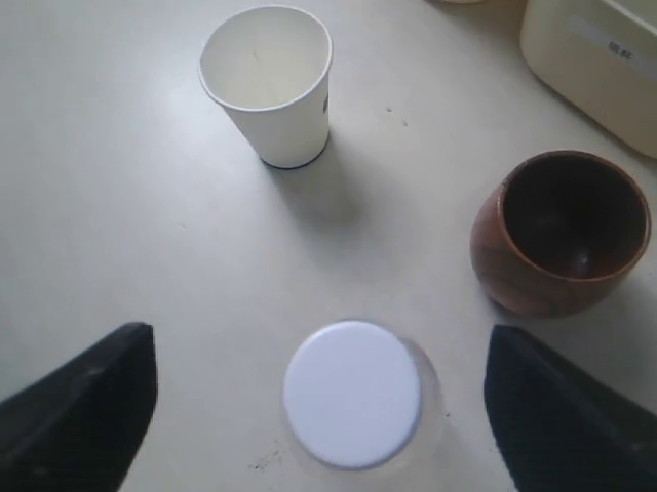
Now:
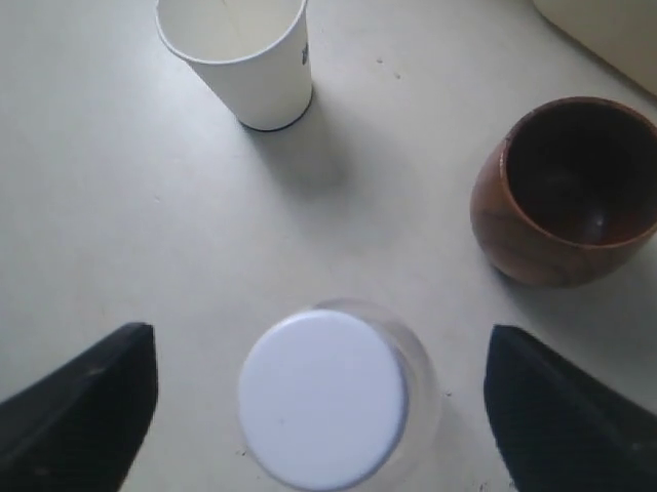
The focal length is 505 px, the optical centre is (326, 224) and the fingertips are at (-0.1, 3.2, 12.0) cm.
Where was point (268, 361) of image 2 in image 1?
[309, 361]
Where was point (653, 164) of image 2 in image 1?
[630, 211]
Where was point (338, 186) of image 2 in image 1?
[349, 221]
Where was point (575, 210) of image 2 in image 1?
[562, 249]
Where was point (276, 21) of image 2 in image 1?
[299, 74]
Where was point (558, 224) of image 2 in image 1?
[548, 260]
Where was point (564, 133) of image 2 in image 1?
[553, 181]
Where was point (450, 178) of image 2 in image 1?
[451, 217]
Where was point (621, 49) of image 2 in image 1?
[605, 110]
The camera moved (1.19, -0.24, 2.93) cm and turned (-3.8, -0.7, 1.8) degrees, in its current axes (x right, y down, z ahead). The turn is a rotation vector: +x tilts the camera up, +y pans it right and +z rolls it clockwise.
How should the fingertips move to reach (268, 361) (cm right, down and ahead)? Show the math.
Match in image 1: (309, 361)
Lens distortion: small
Corrected for the turn = (309, 361) rotated by (3.8, 0.7, -1.8) degrees = (319, 326)
Parallax in x = 319 − 268 = 51 px
Pixels from centre = 319 − 326 = -7 px
Depth = (focal length × move right − pixels from centre × move ahead) / parallax = (505 × 1.19 − (-7) × 2.93) / 51 = (600.95 − (-20.51)) / 51 = 621.46 / 51 = 12.2 cm
Right of the camera = (x − centre x) × depth / focal length = (268 − 326) × 12.2 / 505 = -1.4 cm
Down from the camera = (y − centre y) × depth / focal length = (361 − 224) × 12.2 / 505 = 3.3 cm
From the fingertips = (right, down, depth) − fingertips = (-1.4, 3.3, 12.2) − (-0.1, 3.2, 12.0) = (-1.3, 0.1, 0.2) cm
Would the fingertips close on that exact spot? yes
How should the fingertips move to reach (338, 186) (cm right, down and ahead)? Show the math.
Match in image 1: (349, 221)
Lens distortion: small
Corrected for the turn = (349, 221) rotated by (3.8, 0.7, -1.8) degrees = (355, 187)
Parallax in x = 355 − 338 = 17 px
Pixels from centre = 355 − 326 = 29 px
Depth = (focal length × move right − pixels from centre × move ahead) / parallax = (505 × 1.19 − 29 × 2.93) / 17 = (600.95 − 84.97) / 17 = 515.98 / 17 = 30.4 cm
Right of the camera = (x − centre x) × depth / focal length = (338 − 326) × 30.4 / 505 = 0.7 cm
Down from the camera = (y − centre y) × depth / focal length = (186 − 224) × 30.4 / 505 = -2.3 cm
From the fingertips = (right, down, depth) − fingertips = (0.7, -2.3, 30.4) − (-0.1, 3.2, 12.0) = (0.8, -5.5, 18.4) cm
Would the fingertips close on that exact spot? no
